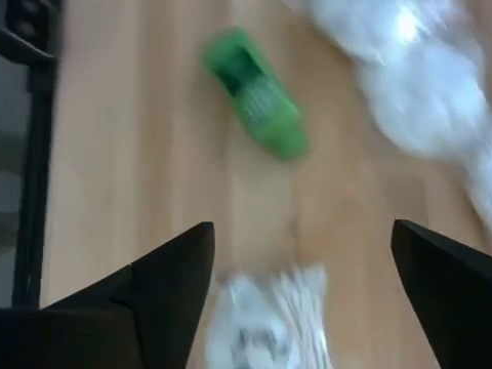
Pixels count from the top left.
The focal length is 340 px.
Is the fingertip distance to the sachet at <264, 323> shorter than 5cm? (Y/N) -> N.
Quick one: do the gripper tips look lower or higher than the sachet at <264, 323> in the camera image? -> Higher.
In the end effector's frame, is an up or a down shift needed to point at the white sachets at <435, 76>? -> Up.
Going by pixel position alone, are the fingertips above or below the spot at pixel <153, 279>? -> Above.
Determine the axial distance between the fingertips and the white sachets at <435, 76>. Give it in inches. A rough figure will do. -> Around 5in.
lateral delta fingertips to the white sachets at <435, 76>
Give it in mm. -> Right by 91mm.
